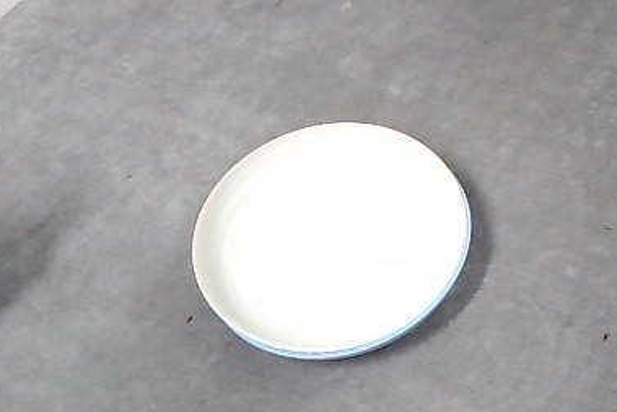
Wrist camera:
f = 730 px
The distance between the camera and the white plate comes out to 54.2 centimeters.
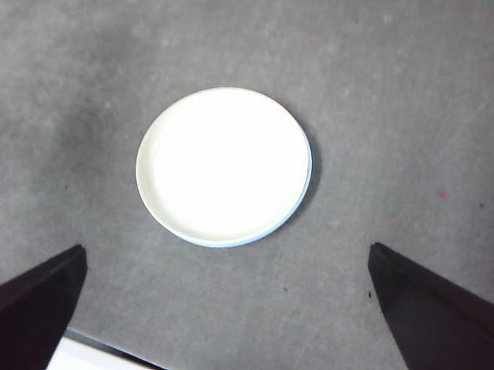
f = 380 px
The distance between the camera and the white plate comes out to 47.7 centimeters.
